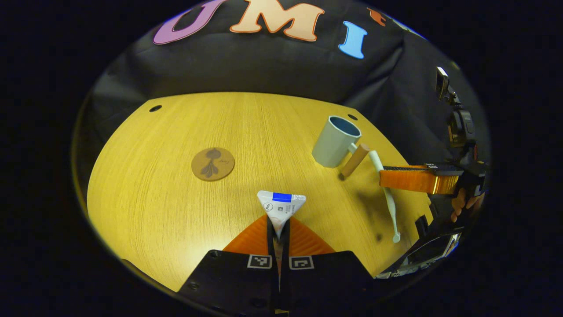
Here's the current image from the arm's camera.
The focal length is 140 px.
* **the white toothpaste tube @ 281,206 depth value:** 0.133 m
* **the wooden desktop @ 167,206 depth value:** 0.158 m
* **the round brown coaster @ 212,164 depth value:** 0.240 m
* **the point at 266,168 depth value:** 0.267 m
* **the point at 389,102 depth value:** 0.617 m
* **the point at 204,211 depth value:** 0.177 m
